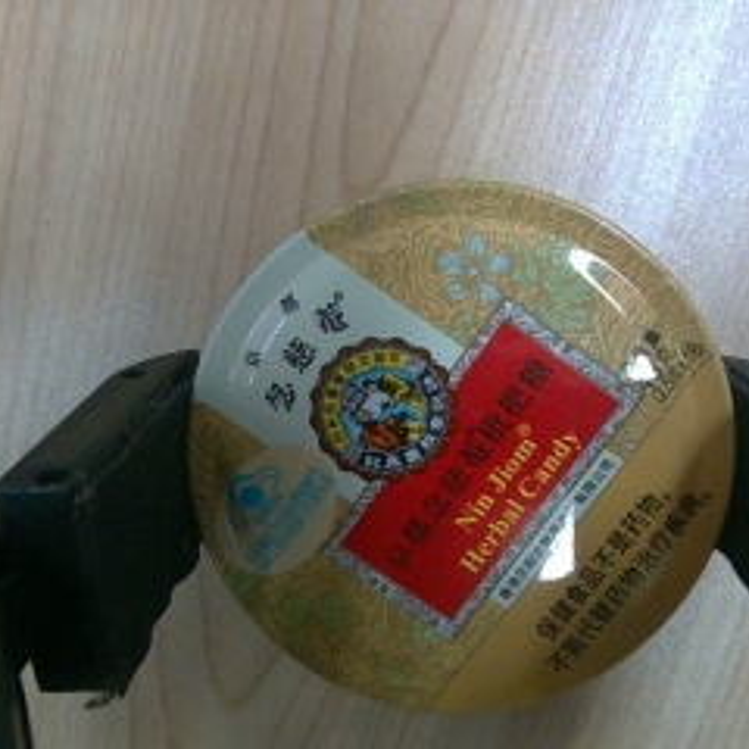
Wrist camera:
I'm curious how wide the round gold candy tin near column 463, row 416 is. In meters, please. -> 0.062 m.
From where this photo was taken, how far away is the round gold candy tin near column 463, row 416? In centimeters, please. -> 7.4 cm.
